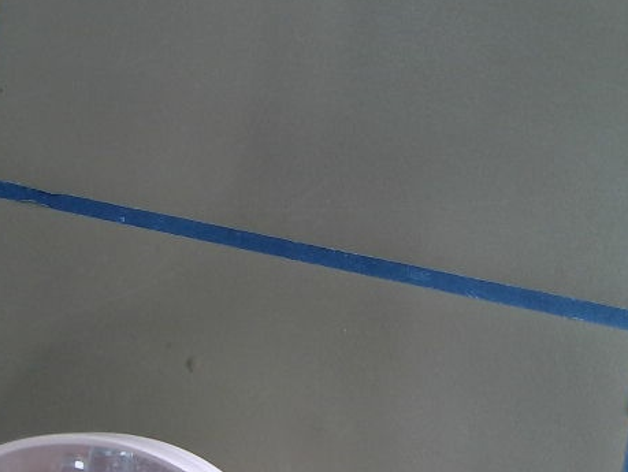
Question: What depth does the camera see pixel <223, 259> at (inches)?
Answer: 13.8 inches.

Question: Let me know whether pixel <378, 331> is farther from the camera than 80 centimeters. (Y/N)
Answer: N.

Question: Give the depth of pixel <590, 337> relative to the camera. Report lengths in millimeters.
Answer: 328 millimeters.

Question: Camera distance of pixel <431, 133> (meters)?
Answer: 0.343 meters.

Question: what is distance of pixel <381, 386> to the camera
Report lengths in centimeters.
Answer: 33.6 centimeters.

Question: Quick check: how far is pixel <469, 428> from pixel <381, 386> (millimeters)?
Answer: 50 millimeters.

